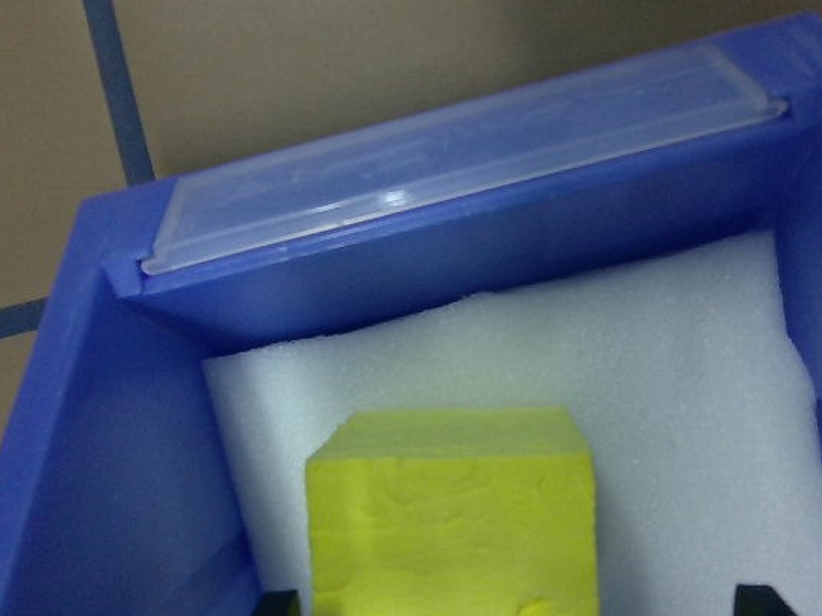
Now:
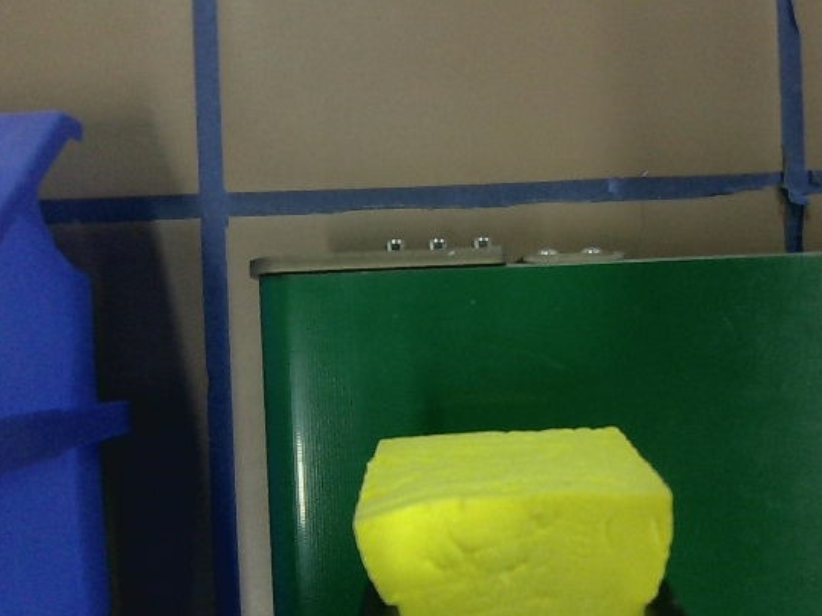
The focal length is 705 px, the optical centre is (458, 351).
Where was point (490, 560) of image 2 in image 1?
moved
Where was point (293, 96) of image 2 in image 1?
out of view
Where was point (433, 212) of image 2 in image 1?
out of view
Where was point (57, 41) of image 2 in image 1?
out of view
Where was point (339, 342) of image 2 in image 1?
out of view
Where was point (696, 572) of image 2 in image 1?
out of view
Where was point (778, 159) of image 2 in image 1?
out of view
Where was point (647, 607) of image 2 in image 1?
on the gripper
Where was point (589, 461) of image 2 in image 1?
moved
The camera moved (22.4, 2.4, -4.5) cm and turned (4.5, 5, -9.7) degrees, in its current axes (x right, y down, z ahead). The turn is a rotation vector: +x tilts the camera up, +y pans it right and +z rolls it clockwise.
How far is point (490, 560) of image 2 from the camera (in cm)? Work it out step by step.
Same point in image 1: it moved, so can't triangulate
Depth by eye ≈ 13.2 cm
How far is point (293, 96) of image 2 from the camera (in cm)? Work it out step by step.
Same point in image 1: out of view, so can't triangulate
Depth by eye ≈ 28.8 cm
